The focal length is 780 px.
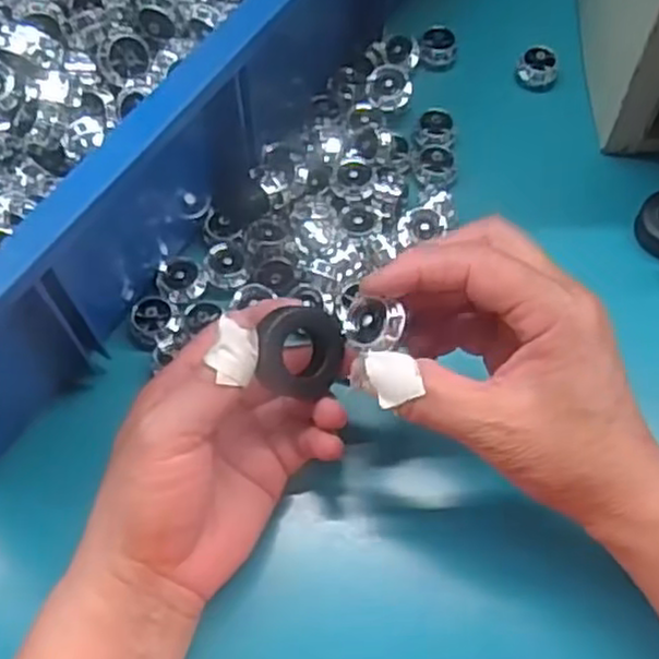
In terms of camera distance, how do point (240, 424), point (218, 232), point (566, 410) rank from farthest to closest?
point (218, 232) → point (240, 424) → point (566, 410)

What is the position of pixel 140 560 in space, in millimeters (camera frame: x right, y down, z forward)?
(-71, 87, 291)

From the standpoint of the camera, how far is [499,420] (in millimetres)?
274

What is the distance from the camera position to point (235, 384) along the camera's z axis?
1.000ft

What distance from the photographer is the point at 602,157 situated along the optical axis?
0.462 meters

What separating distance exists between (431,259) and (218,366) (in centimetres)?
9.1

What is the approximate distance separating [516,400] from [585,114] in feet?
0.886

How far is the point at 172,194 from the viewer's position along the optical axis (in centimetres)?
40.8

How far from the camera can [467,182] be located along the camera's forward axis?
1.581 feet

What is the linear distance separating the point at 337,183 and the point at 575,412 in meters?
0.203

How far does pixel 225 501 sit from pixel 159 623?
5.4 cm

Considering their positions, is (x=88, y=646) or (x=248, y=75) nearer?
(x=88, y=646)

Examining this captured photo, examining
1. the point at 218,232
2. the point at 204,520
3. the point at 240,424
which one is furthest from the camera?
the point at 218,232

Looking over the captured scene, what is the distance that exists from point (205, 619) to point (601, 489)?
0.185 meters

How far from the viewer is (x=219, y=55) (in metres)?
0.348

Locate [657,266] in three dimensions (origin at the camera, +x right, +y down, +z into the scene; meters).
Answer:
(0.180, -0.034, 0.425)

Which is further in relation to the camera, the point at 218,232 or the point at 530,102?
the point at 530,102

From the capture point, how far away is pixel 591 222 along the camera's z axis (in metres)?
0.443

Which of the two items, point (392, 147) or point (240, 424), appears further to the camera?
point (392, 147)

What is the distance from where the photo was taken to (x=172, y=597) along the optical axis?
30.2cm

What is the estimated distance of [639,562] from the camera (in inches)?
11.07

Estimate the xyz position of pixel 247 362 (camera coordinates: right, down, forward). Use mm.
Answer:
(-32, 13, 308)

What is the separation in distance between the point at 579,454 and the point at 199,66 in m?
0.225
